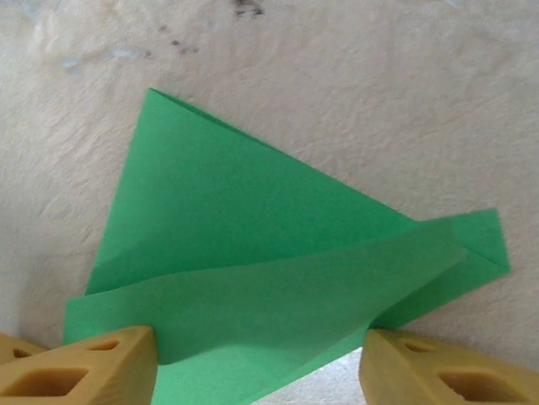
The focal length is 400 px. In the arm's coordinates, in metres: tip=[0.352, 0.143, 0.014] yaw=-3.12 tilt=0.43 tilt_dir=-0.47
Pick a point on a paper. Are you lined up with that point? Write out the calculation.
Paper: at (266, 266)
Spot straight below the gripper: (264, 344)
Offset right in the image: about 0.002 m
Offset up in the image: about 0.022 m
Image right, in the arm's axes = (cos(yaw), sin(yaw)) = (cos(-3.12), sin(-3.12)) = (-1.000, -0.022)
Image up, in the arm's axes = (-sin(yaw), cos(yaw)) = (0.022, -1.000)
Move = offset right * image right + offset up * image up = 0.002 * (-1.000, -0.022) + 0.022 * (0.022, -1.000) = (-0.002, -0.022) m
Target = tip + move = (0.352, 0.143) + (-0.002, -0.022) = (0.350, 0.121) m
Length of the move = sqrt((-0.002)^2 + (-0.022)^2) = 0.022 m
Lined up (within 0.02 m)? 0.022 >= 0.02, so no
